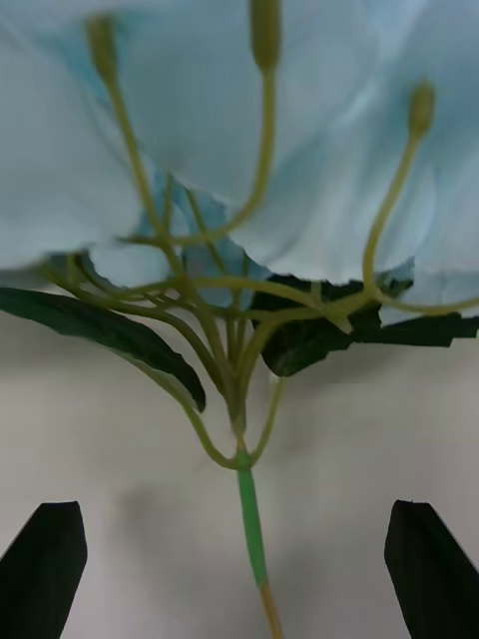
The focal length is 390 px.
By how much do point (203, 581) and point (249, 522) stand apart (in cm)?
2.5

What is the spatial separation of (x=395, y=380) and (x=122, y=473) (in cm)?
10.0

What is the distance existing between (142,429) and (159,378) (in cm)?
1.8

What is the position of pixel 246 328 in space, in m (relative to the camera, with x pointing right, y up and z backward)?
(0.003, -0.003, -0.129)

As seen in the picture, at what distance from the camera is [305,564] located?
0.134m

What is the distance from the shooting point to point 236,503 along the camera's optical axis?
13.3cm

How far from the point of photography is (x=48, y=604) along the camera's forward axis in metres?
0.088

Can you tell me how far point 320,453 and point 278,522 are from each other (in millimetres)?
28

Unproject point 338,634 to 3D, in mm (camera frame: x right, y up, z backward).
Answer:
(35, -109, -134)

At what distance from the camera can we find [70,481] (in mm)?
128

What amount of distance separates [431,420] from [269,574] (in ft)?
0.257

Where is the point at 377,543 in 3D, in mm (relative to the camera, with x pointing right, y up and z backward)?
(50, -79, -137)

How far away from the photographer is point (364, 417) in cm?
13.9

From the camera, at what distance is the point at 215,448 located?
0.437ft

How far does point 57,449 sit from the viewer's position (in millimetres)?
128

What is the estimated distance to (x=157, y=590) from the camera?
12.9cm

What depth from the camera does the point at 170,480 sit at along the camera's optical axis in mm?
131

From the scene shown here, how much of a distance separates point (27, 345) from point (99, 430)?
0.037 meters
